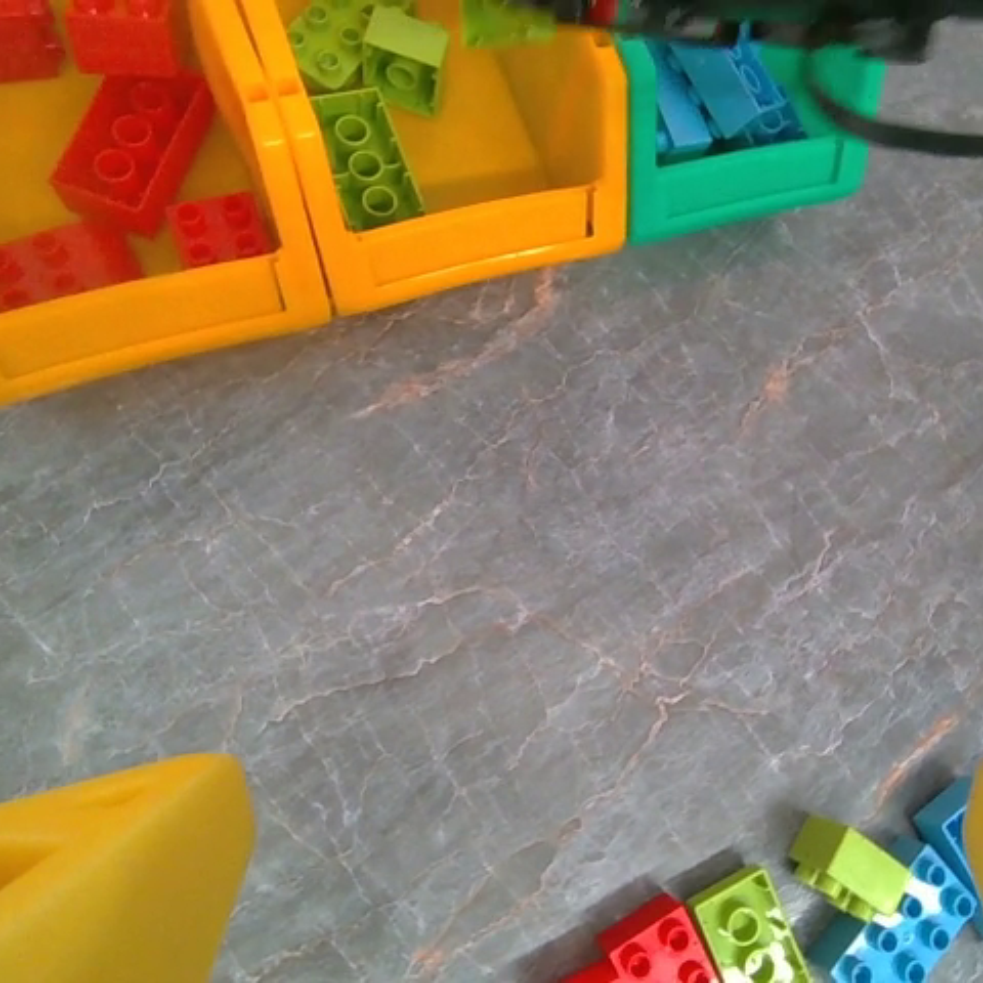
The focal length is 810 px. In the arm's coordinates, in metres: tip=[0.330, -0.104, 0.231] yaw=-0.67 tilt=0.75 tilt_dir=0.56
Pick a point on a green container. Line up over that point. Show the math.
Green container: pixel (750, 173)
Spot straight below the gripper: (437, 729)
Offset right in the picture ≈ 0.117 m
Offset up in the picture ≈ 0.224 m
Picture right, in the arm's axes = (cos(yaw), sin(yaw)) = (cos(-0.67), sin(-0.67)) = (0.784, -0.621)
Picture up, in the arm's axes = (-sin(yaw), cos(yaw)) = (0.621, 0.784)
Move = offset right × picture right + offset up × picture up = 0.117 × (0.784, -0.621) + 0.224 × (0.621, 0.784) = (0.231, 0.103) m
Goal = tip + move = (0.330, -0.104) + (0.231, 0.103) = (0.561, -0.001) m
Length of the move = √(0.231² + 0.103²) = 0.253 m
Already lined up (within 0.02 m)? 0.253 ≥ 0.02, so no
